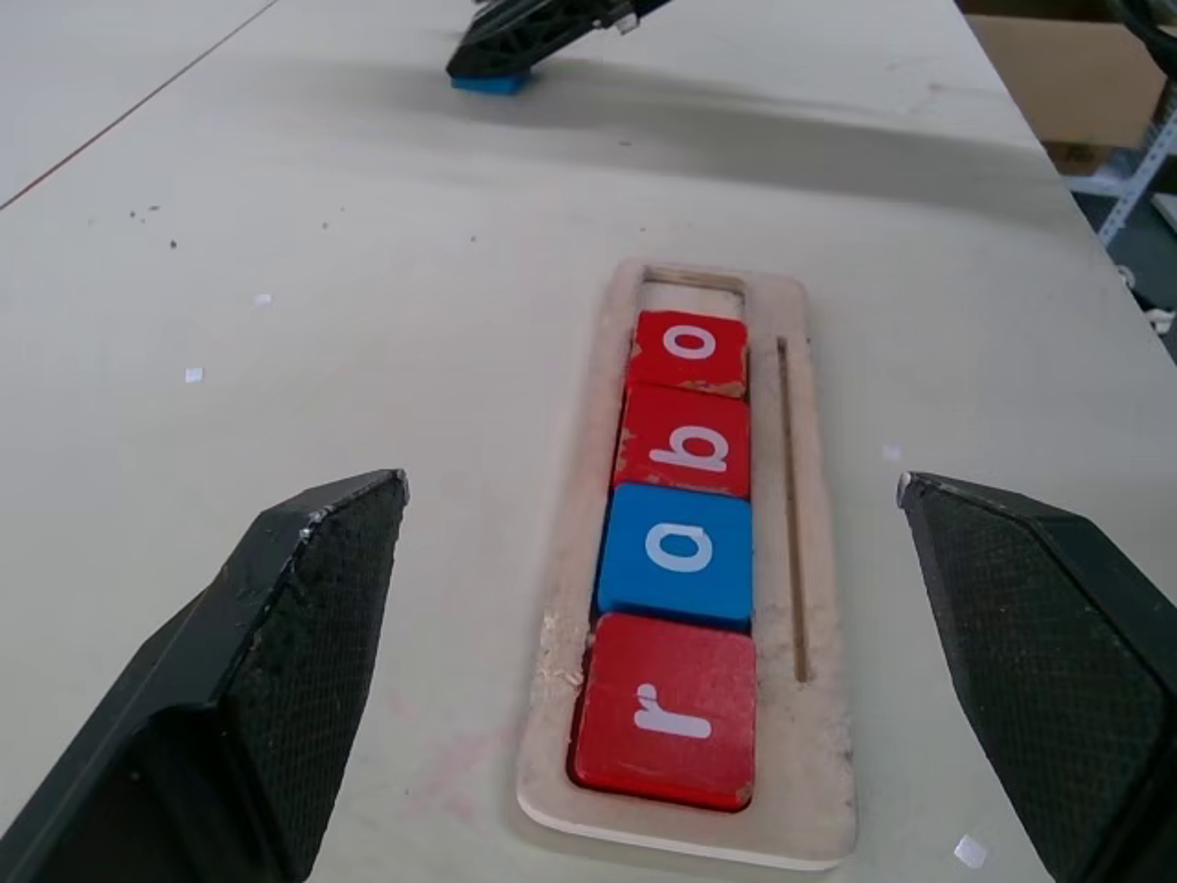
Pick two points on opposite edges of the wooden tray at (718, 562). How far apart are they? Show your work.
Real size ≈ 6.2 cm
Edges: (554, 539), (834, 579)
Size in pixels = √((834 − 554)² + (579 − 539)²) = 283 px
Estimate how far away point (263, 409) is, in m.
0.192
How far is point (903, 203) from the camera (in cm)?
28.7
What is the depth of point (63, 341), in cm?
20.5
